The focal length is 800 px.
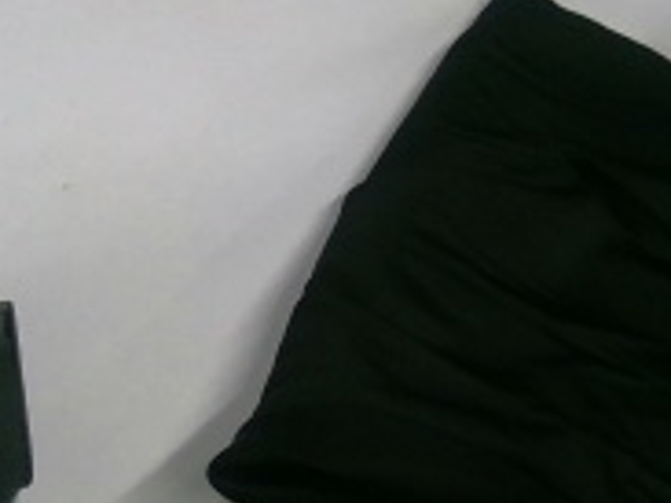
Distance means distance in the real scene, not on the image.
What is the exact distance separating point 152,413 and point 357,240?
61 mm

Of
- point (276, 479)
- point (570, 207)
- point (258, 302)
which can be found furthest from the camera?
point (570, 207)

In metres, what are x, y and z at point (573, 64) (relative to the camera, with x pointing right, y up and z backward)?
(0.078, 0.061, -0.260)

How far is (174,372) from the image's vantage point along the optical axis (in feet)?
0.484

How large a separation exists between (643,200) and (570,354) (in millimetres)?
71

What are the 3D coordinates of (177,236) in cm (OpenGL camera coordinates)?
(-3.3, 0.3, -16.8)

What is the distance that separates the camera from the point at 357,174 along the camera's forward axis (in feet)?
0.648

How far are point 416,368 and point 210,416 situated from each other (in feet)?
0.138

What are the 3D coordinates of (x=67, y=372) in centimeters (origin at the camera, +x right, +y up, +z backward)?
(-4.7, -2.1, -14.0)

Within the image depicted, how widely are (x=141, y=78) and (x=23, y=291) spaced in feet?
0.223

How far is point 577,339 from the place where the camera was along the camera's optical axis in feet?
0.605

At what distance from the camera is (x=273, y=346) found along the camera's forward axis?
15.9cm

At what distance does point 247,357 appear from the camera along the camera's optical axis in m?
0.155

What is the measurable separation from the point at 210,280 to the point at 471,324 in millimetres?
57

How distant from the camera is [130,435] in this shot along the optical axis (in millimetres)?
137

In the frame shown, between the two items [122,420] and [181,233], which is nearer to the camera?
[122,420]

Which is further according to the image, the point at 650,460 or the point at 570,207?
the point at 570,207

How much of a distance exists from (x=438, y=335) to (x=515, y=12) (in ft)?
0.466

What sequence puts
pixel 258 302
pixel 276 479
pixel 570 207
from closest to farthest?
pixel 276 479, pixel 258 302, pixel 570 207

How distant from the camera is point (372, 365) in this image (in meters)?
0.155

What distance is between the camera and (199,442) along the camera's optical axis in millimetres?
140

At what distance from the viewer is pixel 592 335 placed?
18.7 cm

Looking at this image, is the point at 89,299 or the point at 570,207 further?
the point at 570,207
